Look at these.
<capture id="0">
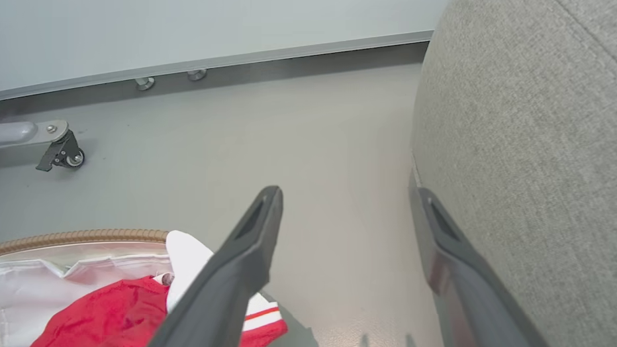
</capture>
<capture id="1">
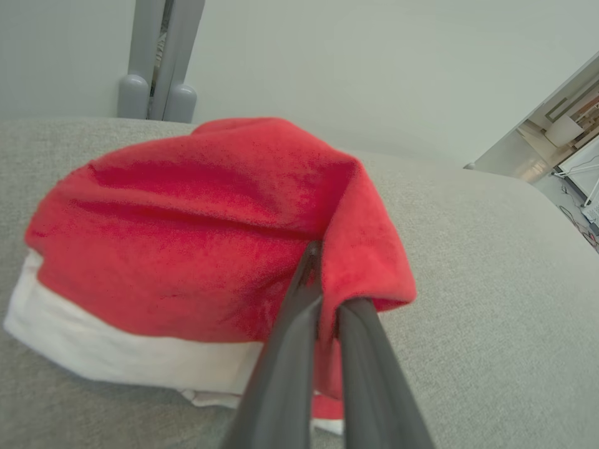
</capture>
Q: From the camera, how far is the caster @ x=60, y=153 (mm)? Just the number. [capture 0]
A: 560
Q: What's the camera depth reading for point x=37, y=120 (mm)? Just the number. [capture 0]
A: 701
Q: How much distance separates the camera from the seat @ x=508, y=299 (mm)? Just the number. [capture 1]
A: 309
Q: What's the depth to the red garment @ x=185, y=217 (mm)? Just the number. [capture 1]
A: 113
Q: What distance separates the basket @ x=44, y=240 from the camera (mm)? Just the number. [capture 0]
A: 339
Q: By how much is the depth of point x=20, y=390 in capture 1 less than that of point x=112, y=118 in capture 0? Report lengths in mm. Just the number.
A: 536
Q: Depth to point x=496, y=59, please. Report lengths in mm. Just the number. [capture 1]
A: 665
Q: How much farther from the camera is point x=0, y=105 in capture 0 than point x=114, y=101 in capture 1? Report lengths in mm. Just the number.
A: 272
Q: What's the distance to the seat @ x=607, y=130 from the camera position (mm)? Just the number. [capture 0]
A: 116
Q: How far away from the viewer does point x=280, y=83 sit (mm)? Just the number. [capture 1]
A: 556
